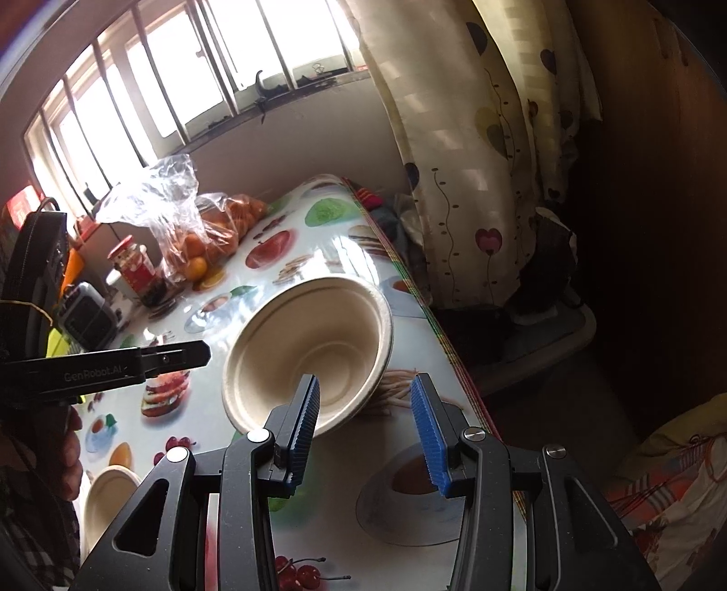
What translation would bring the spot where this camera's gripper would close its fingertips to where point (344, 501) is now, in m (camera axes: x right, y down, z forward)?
(-0.013, 0.084, 0.017)

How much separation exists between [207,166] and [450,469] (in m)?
0.705

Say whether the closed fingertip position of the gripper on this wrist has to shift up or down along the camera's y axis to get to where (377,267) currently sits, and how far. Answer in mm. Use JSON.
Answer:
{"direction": "up", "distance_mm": 79}

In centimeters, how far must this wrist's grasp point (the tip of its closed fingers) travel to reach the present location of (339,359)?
9.0

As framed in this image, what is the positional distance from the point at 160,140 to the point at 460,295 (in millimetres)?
830

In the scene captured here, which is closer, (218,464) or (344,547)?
(218,464)

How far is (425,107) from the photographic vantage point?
0.303 meters

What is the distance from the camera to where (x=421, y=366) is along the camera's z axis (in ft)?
0.641

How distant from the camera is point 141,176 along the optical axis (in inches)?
14.49

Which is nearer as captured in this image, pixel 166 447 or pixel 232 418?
pixel 232 418

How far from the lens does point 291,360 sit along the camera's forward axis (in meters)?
0.225

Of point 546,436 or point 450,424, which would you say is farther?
point 546,436

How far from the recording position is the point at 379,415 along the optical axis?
0.588ft

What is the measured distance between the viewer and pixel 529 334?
0.527 meters

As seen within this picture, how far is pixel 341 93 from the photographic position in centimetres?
48.0

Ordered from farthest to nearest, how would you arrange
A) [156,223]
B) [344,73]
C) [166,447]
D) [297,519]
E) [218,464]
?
[344,73] → [156,223] → [166,447] → [297,519] → [218,464]

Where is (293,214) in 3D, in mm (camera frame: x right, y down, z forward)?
(-119, -162, 452)

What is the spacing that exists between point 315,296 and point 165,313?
34.2 cm

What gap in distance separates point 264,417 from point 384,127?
620 millimetres

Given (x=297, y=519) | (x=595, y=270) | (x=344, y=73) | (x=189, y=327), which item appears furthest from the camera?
(x=595, y=270)

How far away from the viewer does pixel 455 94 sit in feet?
0.878

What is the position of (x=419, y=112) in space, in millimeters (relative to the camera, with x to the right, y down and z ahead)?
(78, -272, 313)

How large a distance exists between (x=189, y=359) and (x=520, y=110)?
495 mm

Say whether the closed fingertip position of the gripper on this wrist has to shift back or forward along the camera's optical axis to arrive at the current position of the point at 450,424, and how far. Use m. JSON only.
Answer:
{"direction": "back", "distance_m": 0.046}

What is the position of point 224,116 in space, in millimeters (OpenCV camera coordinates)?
(-331, -460, 491)

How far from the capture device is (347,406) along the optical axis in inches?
5.32

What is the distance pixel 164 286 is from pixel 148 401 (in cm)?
26.8
